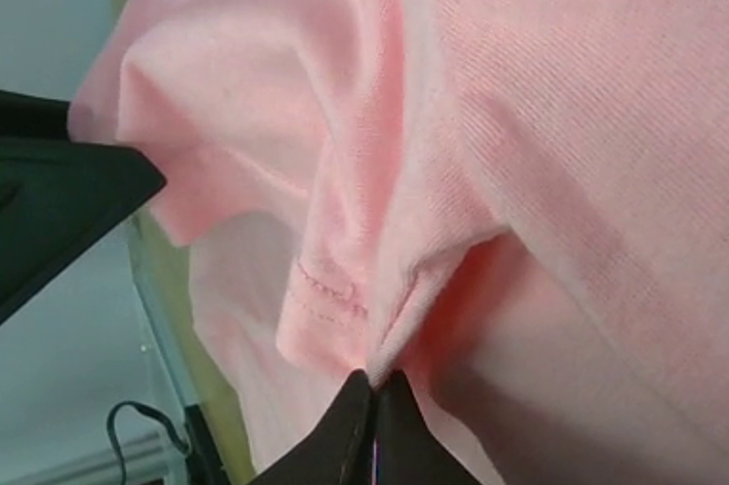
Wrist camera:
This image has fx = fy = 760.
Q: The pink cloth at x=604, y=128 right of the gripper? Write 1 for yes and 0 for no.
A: 1
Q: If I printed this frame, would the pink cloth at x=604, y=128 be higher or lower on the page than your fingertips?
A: higher
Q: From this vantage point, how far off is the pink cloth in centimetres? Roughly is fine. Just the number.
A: 9
